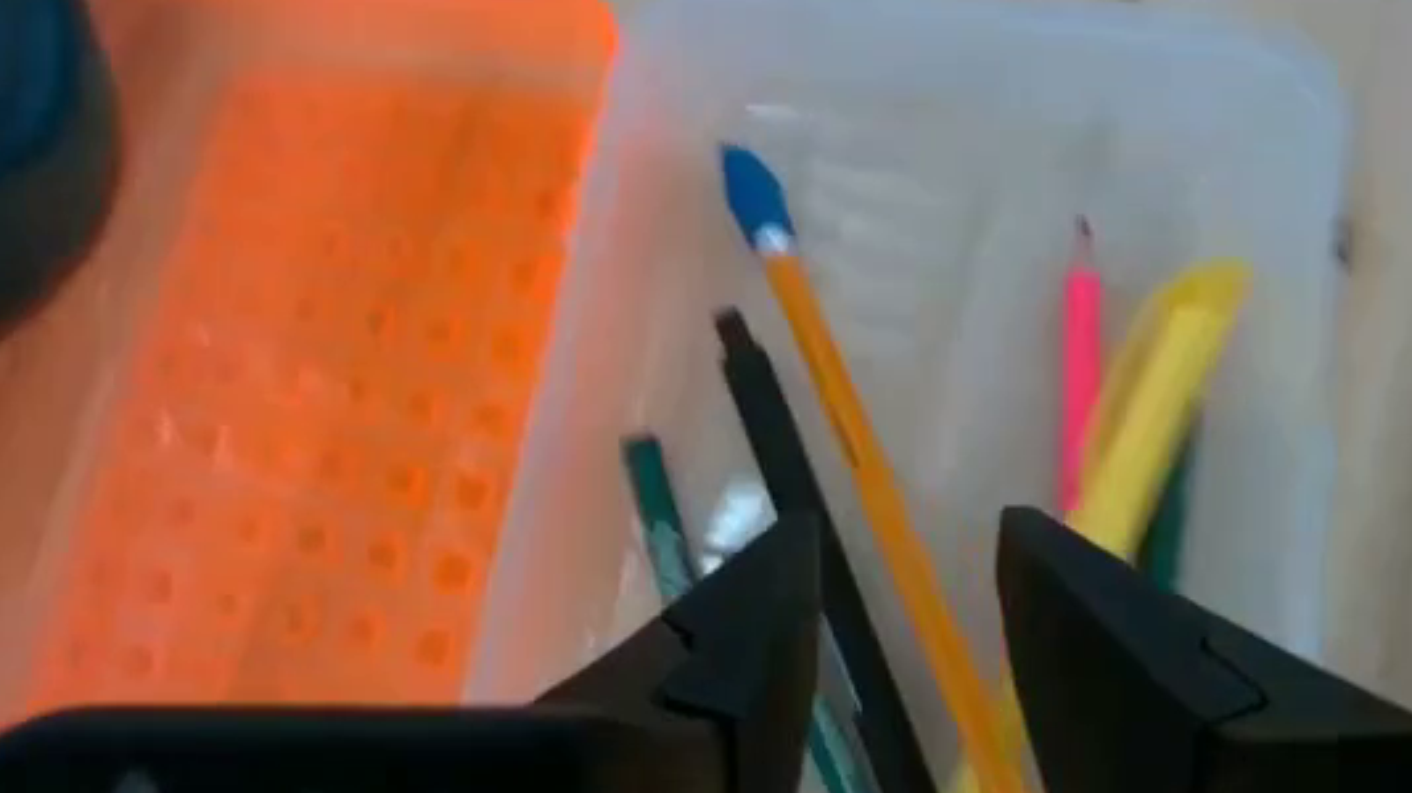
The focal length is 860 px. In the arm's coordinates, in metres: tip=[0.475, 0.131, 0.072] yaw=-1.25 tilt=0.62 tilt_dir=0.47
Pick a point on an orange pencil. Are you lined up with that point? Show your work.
Orange pencil: pixel (858, 471)
Spot straight below the gripper: (924, 582)
Offset right in the image ≈ -0.013 m
Offset up in the image ≈ 0.022 m
Image right, in the arm's axes = (cos(yaw), sin(yaw)) = (cos(-1.25), sin(-1.25)) = (0.315, -0.949)
Image up, in the arm's axes = (-sin(yaw), cos(yaw)) = (0.949, 0.315)
Move = offset right · image right + offset up · image up = -0.013 · (0.315, -0.949) + 0.022 · (0.949, 0.315) = (0.017, 0.019) m
Goal = tip + move = (0.475, 0.131) + (0.017, 0.019) = (0.492, 0.150) m
Length of the move = √(0.017² + 0.019²) = 0.025 m
Lined up (within 0.02 m)? 0.025 ≥ 0.02, so no
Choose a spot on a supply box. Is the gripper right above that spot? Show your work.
Supply box: pixel (1254, 233)
Spot straight below the gripper: (924, 582)
Offset right in the image ≈ 0.071 m
Offset up in the image ≈ 0.071 m
Image right, in the arm's axes = (cos(yaw), sin(yaw)) = (cos(-1.25), sin(-1.25)) = (0.315, -0.949)
Image up, in the arm's axes = (-sin(yaw), cos(yaw)) = (0.949, 0.315)
Move = offset right · image right + offset up · image up = 0.071 · (0.315, -0.949) + 0.071 · (0.949, 0.315) = (0.090, -0.045) m
Goal = tip + move = (0.475, 0.131) + (0.090, -0.045) = (0.565, 0.086) m
Length of the move = √(0.090² + (-0.045)²) = 0.101 m
Lined up (within 0.02 m)? 0.101 ≥ 0.02, so no
